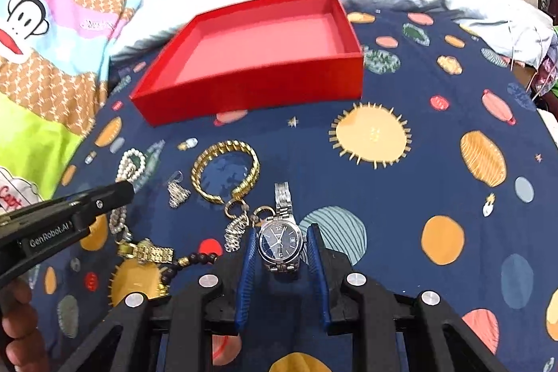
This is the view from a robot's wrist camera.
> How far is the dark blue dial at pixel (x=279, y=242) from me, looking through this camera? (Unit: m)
0.118
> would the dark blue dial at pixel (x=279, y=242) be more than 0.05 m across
no
